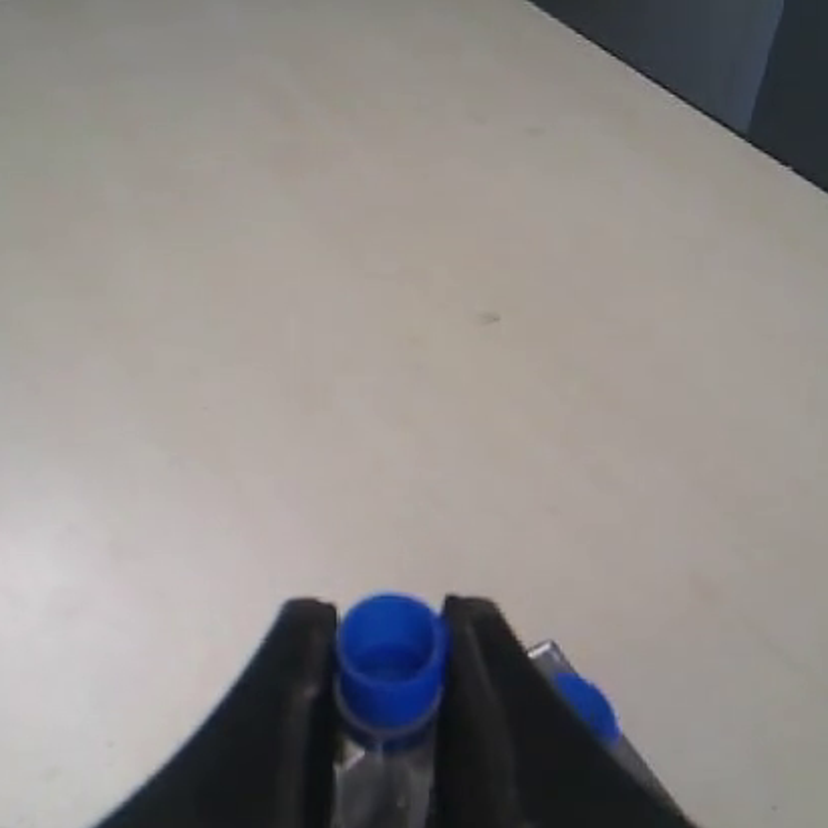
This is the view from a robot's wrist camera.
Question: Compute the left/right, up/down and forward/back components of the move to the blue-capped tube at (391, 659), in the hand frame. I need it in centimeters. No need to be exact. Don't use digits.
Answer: right by zero centimetres, up by one centimetre, back by one centimetre

